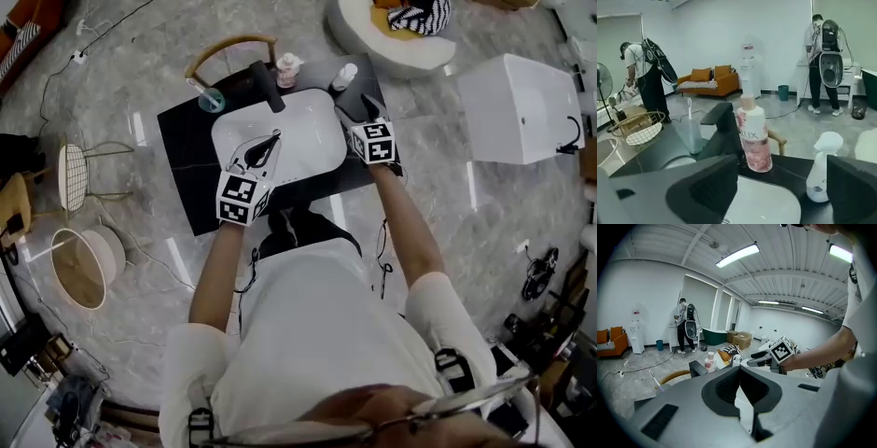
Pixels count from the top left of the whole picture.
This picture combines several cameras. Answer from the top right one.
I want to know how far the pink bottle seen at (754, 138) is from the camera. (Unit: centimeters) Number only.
29.2

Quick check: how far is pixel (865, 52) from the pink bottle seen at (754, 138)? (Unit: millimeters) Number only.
2784

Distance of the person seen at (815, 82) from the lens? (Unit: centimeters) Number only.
159.2

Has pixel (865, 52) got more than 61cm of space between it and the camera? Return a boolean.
True

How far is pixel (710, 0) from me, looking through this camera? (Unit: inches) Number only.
106.7

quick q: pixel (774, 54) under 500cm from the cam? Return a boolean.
True

